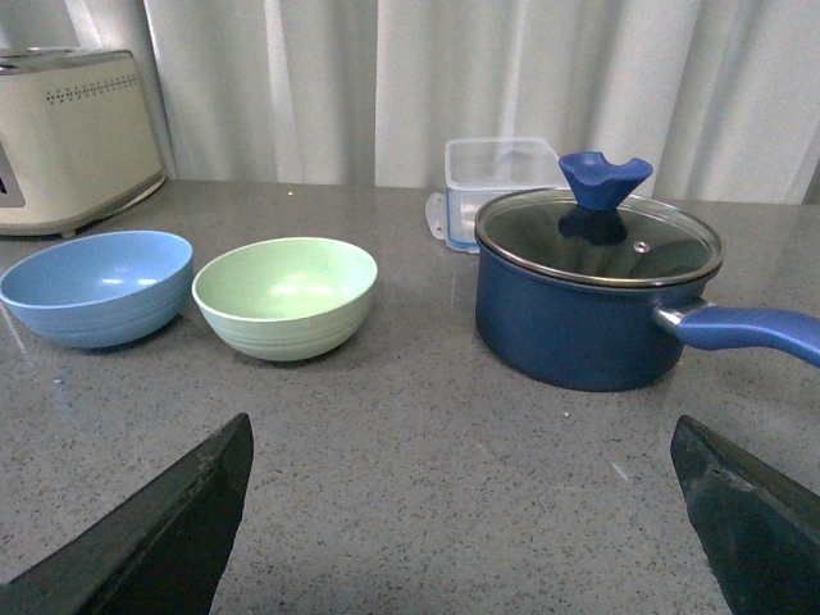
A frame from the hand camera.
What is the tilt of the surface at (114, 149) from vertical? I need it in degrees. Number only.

1

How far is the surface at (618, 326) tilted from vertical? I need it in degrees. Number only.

5

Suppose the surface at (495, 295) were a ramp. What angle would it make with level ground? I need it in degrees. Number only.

86

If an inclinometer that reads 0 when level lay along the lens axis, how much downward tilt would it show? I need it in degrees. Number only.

30

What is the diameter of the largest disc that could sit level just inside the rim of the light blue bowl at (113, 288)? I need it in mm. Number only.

128

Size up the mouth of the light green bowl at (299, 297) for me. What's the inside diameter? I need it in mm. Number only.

126

